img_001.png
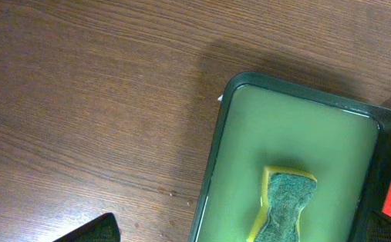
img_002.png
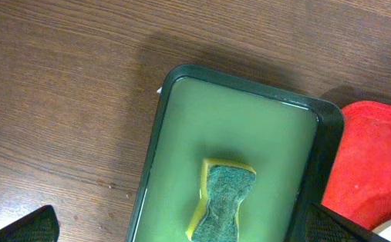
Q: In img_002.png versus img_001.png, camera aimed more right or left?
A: right
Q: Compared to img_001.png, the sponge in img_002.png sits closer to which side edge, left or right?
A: left
